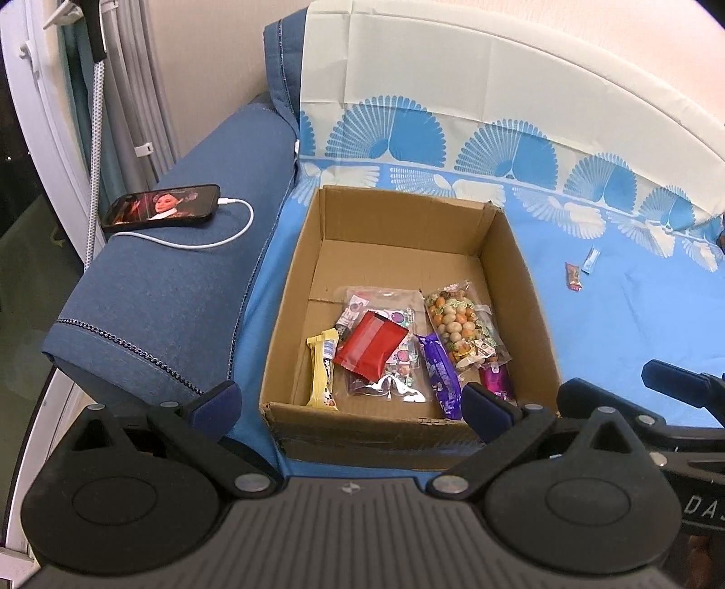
Estimate how far from the lens the spot at pixel (287, 190) is. Use a full sentence.
The photo places the spot at pixel (287, 190) at a depth of 64.3 cm.
how far between the open cardboard box located at (530, 290) and the phone located at (163, 211)
Use a full sentence.
The 3D distance between the open cardboard box located at (530, 290) and the phone located at (163, 211) comes to 45.8 cm.
Can you tell how far the yellow bar located at (323, 369) is from the camera? Use a full sentence.
The scene depth at the yellow bar located at (323, 369) is 35.7 cm.
How much distance lies between the red packet located at (369, 347) and the purple bar located at (441, 376), point to point? Use a full sentence.
As the crow flies, the red packet located at (369, 347) to the purple bar located at (441, 376) is 8.7 cm.
Is the red packet located at (369, 347) further back in the scene than the spot at pixel (326, 286)? Write 1 for yes and 0 for no.
0
Where along the depth axis is the pink tube located at (496, 378), counting from the camera? Use a full sentence.
The depth of the pink tube located at (496, 378) is 37.8 cm.
Is the open cardboard box located at (530, 290) nearer the camera than the spot at pixel (354, 92), or is it the reverse? Use a full sentence.
Of the open cardboard box located at (530, 290) and the spot at pixel (354, 92), nearest the camera position is the open cardboard box located at (530, 290).
